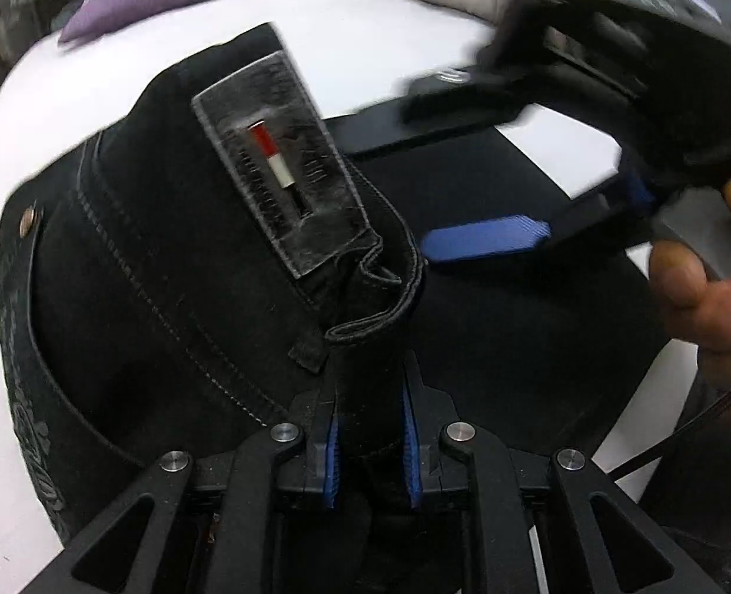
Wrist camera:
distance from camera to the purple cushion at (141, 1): 532 millimeters.
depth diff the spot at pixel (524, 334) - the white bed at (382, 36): -250 millimeters.
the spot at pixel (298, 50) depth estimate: 374 millimeters.
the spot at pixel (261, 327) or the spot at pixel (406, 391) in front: The spot at pixel (406, 391).
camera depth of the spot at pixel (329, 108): 290 millimeters.
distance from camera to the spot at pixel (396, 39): 411 millimeters.
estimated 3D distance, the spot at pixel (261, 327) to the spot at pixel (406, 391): 67 millimeters.
